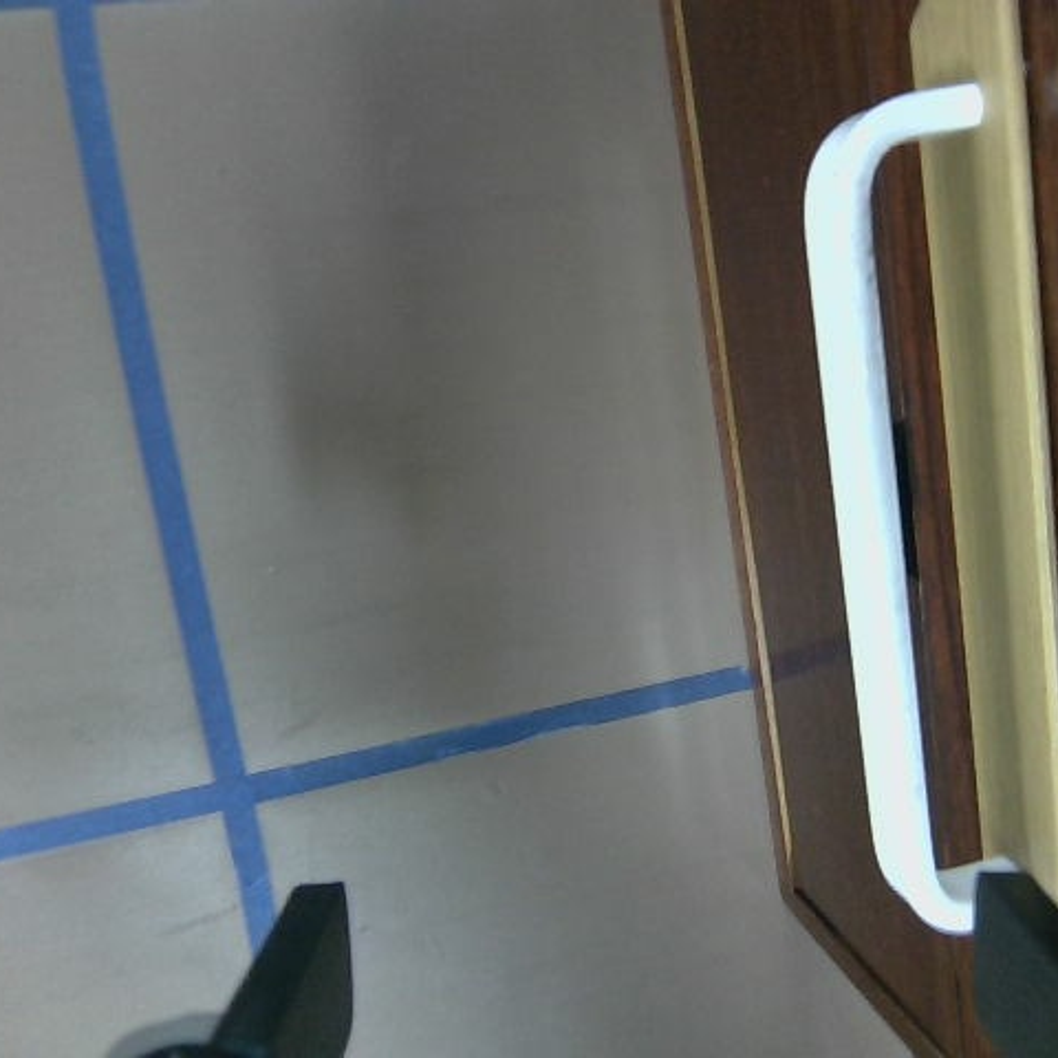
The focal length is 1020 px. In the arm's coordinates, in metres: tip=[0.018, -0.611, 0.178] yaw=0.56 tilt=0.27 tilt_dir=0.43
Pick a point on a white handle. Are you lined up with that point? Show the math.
White handle: pixel (840, 175)
Spot straight below the gripper: (462, 627)
Offset right in the picture ≈ 0.047 m
Offset up in the picture ≈ 0.116 m
Picture right, in the arm's axes = (cos(yaw), sin(yaw)) = (cos(0.56), sin(0.56)) = (0.847, 0.531)
Picture up, in the arm's axes = (-sin(yaw), cos(yaw)) = (-0.531, 0.847)
Move = offset right × picture right + offset up × picture up = 0.047 × (0.847, 0.531) + 0.116 × (-0.531, 0.847) = (-0.022, 0.123) m
New position = tip + move = (0.018, -0.611) + (-0.022, 0.123) = (-0.004, -0.488) m
Distance to move = √((-0.022)² + 0.123²) = 0.125 m
Lined up (within 0.02 m)? 0.125 ≥ 0.02, so no
